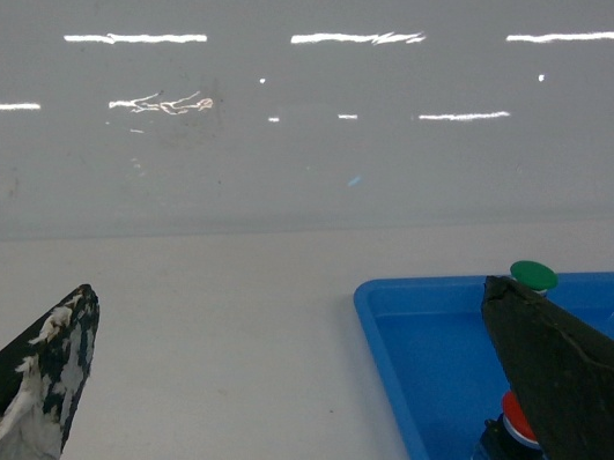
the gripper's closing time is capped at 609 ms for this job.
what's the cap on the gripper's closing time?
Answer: it's capped at 609 ms.
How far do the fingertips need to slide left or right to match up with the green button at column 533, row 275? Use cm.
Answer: right: 24.1 centimetres
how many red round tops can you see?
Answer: there's one red round top.
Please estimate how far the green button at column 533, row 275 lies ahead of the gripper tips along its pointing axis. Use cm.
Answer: 24.3 centimetres
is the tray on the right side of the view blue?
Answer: yes, the tray on the right is blue.
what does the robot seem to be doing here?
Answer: maybe reaching for something in the tray
